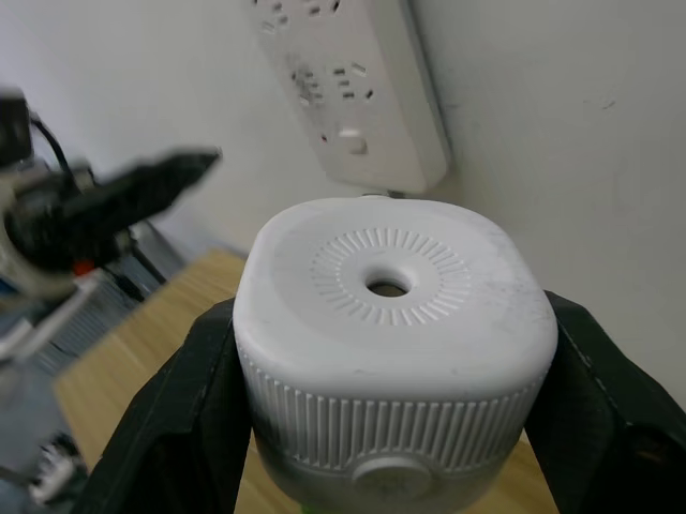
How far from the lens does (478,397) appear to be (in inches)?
2.40

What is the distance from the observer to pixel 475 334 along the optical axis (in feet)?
0.219

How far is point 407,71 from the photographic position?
0.176 metres

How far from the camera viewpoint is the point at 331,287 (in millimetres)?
76

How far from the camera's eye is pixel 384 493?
0.071 m

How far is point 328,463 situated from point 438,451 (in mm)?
18

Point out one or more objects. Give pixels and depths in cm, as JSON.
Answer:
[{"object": "heater", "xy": [390, 300], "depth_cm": 7.5}]

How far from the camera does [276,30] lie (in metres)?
0.194

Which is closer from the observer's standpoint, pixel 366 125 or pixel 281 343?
pixel 281 343

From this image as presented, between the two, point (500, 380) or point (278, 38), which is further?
point (278, 38)

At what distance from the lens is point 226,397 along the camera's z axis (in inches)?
2.71

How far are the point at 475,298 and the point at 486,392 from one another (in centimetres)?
1.9

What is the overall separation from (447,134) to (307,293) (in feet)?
0.516

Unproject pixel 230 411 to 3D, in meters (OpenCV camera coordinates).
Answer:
(-0.019, 0.026, 0.070)

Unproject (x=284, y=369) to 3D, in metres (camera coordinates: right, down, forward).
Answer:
(-0.009, 0.016, 0.061)

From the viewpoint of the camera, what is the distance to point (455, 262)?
84 millimetres

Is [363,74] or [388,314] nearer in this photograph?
[388,314]

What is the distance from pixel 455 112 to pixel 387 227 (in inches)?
4.95
